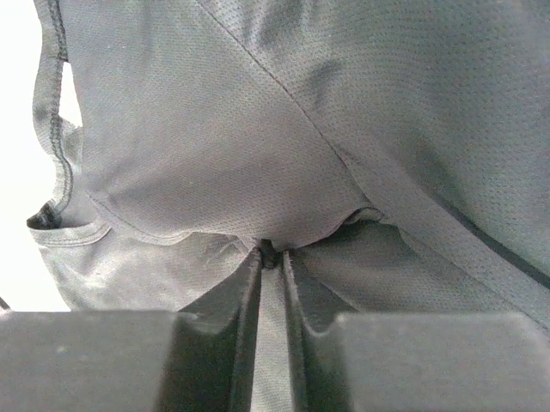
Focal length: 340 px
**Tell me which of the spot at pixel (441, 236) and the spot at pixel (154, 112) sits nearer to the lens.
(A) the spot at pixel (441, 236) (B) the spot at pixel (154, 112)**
(A)

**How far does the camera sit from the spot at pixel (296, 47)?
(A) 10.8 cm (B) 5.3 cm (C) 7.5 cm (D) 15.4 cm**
(A)

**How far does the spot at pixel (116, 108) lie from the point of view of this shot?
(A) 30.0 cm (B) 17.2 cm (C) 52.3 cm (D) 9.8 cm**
(B)

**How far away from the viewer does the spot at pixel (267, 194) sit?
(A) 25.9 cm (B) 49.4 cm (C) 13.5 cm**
(C)

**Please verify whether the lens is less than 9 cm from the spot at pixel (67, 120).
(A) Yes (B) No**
(B)

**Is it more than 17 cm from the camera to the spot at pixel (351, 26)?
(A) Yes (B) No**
(B)

